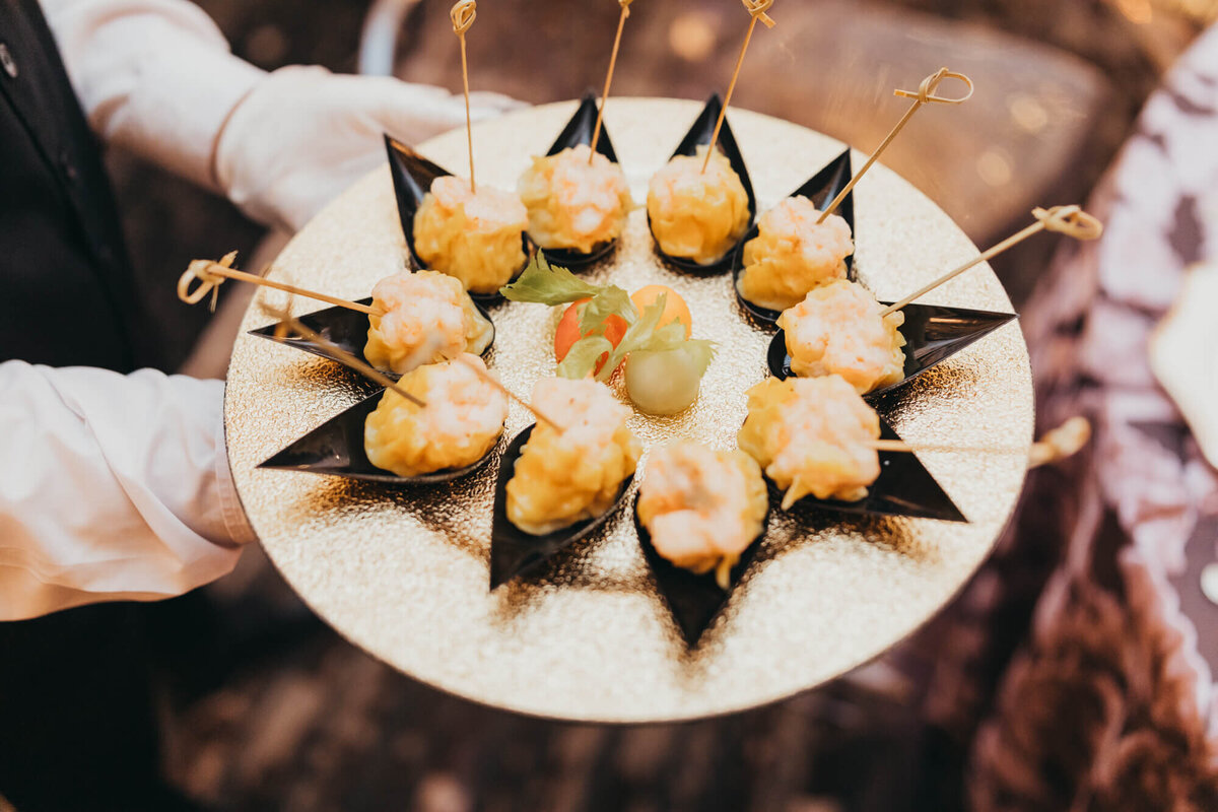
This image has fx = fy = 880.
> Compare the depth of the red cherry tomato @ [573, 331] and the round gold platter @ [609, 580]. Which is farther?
The red cherry tomato
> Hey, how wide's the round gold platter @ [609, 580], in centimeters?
29.5 cm
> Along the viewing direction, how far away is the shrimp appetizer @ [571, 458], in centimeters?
30.9 cm
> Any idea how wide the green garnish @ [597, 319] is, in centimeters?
4.0 cm
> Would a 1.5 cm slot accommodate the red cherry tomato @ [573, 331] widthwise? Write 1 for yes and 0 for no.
0
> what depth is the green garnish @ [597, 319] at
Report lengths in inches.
13.9 in
